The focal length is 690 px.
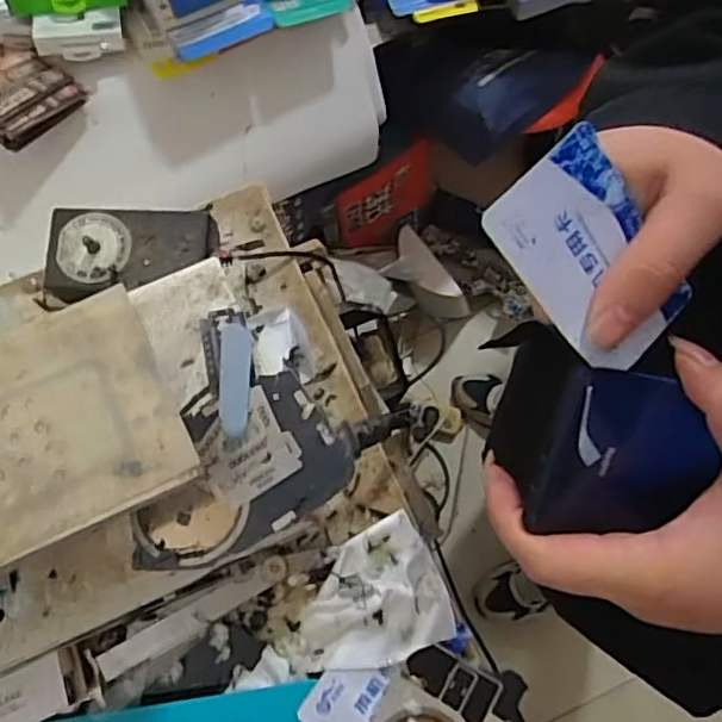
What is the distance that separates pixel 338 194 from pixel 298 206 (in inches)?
4.37

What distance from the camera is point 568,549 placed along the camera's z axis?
27.5 centimetres

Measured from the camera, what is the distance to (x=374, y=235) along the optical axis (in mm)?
1413

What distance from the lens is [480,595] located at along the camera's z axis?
1356 mm

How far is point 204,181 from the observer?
0.957 m

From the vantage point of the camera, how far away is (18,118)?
0.822 m

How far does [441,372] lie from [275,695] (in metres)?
1.180

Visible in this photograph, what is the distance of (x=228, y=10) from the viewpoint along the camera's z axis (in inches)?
33.79

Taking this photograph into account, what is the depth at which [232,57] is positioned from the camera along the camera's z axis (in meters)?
0.912

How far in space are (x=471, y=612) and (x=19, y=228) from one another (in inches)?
41.21

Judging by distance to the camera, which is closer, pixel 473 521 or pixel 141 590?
pixel 141 590

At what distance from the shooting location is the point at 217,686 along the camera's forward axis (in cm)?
36.4

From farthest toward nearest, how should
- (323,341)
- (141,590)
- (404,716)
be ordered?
(323,341)
(404,716)
(141,590)

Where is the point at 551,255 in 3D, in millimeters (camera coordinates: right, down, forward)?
(70, -39, 252)

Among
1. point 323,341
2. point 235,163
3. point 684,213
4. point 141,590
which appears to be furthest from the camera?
point 235,163

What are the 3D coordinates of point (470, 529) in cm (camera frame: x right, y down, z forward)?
(22.3, 34.5, 140.1)

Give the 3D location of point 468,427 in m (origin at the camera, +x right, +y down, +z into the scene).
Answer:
(0.229, 0.141, 1.458)

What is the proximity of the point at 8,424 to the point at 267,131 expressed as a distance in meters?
0.780

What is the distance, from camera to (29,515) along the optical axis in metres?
0.254

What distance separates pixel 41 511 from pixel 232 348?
0.106m

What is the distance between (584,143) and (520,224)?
37 mm

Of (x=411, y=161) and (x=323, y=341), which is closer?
(x=323, y=341)

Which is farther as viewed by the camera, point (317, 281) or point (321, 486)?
point (317, 281)
